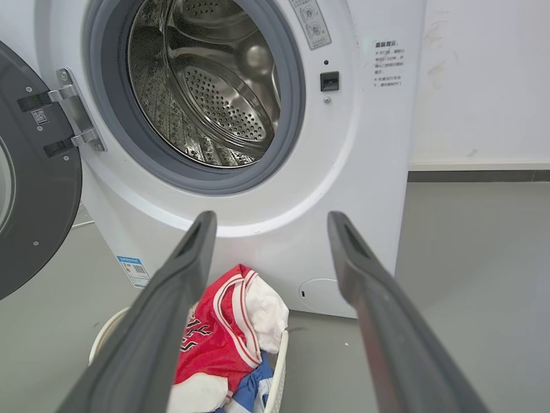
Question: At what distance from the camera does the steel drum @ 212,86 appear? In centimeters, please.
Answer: 76.5 centimeters

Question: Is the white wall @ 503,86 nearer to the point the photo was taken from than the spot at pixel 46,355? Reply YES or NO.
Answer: NO

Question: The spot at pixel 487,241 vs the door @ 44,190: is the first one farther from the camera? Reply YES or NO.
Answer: YES

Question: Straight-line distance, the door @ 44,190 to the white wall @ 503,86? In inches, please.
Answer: 43.5 inches

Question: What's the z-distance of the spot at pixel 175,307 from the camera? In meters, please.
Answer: 0.074 meters

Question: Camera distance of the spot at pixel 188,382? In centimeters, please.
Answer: 44.9 centimeters

